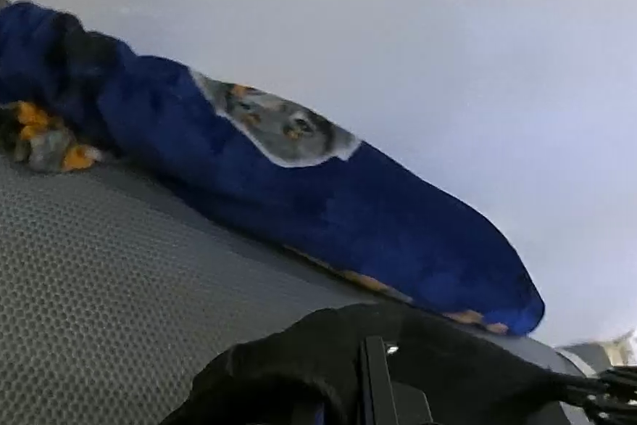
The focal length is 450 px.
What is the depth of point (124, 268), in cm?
26.6
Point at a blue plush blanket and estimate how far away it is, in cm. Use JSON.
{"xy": [62, 95], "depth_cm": 24.2}
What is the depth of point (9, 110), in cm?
22.3
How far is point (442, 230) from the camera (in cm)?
44.4
